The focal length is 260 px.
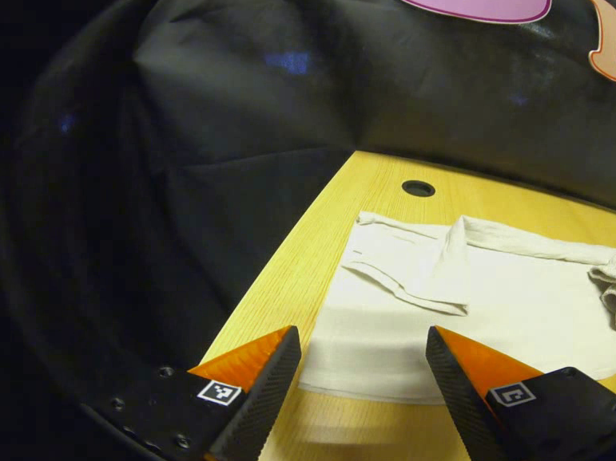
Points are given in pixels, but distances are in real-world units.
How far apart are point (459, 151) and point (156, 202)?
643 mm

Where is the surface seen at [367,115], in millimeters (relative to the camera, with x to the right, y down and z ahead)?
(99, -241, 415)

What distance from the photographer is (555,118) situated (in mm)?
238

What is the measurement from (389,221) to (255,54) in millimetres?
403

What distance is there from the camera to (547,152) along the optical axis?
11.42 inches

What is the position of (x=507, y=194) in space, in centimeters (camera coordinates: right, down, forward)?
(35.3, -7.6, 35.1)

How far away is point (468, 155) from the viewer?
15.19 inches

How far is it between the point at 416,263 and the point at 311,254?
112 millimetres

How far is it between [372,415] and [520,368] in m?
0.111

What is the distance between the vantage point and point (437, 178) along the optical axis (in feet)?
1.345

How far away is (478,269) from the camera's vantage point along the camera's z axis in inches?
8.74

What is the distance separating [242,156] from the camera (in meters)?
0.476

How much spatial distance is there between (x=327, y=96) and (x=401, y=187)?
231 millimetres

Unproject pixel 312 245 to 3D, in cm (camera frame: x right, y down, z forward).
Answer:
(0.5, 1.9, 29.0)

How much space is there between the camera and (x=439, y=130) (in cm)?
37.6

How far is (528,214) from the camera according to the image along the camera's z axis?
299 mm

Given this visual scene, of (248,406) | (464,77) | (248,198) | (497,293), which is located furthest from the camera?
(248,198)

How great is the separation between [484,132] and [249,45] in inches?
18.13

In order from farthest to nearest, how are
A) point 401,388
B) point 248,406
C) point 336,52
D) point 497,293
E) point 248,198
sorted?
point 248,198
point 336,52
point 497,293
point 401,388
point 248,406

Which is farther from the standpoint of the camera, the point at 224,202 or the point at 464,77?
the point at 224,202

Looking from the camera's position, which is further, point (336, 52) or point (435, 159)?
point (435, 159)

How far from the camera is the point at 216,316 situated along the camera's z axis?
629 millimetres

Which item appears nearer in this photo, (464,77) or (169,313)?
(464,77)
